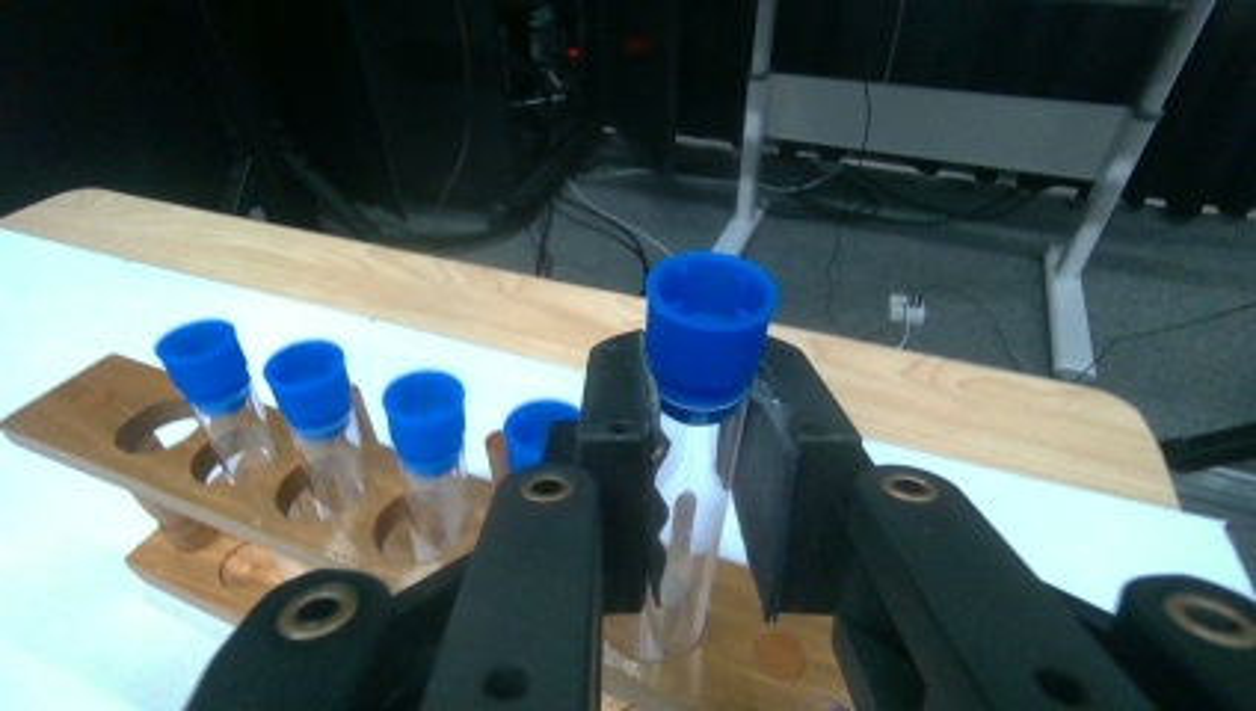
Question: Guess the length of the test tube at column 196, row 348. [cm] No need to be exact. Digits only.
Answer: 4

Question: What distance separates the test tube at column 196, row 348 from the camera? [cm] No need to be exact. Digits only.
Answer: 15

